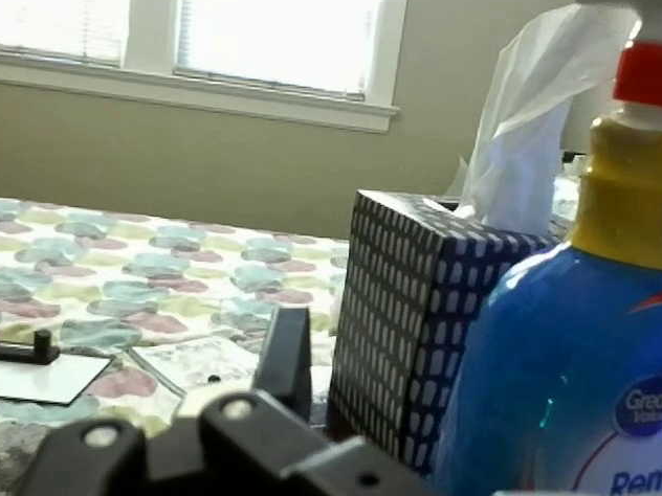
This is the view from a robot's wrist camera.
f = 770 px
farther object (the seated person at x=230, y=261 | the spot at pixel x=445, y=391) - No seated person in view
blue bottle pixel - x=613, y=311
